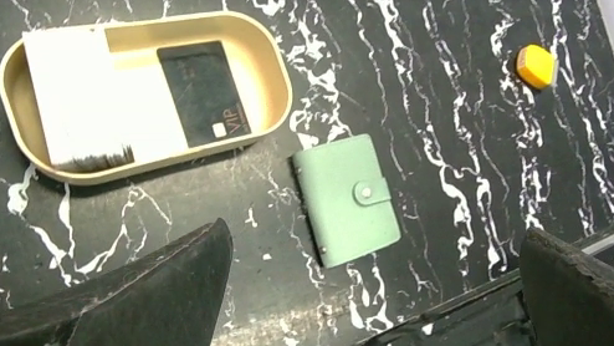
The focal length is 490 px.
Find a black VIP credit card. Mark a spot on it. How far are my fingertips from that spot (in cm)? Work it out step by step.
Where the fingertips would meet: at (372, 237), depth ≈ 14.9 cm
Black VIP credit card: at (195, 69), depth ≈ 39.7 cm
Ahead = object depth - fingertip depth = 39.7 - 14.9 = 24.8 cm
Right of the fingertips ≈ -14.8 cm
Down from the fingertips ≈ -10.6 cm
Distance = sqrt(ahead^2 + right^2 + down^2) = sqrt(24.8^2 + (-14.8)^2 + (-10.6)^2) = 30.8 cm
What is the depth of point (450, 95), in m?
0.54
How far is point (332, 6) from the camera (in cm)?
48.2
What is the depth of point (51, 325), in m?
0.07
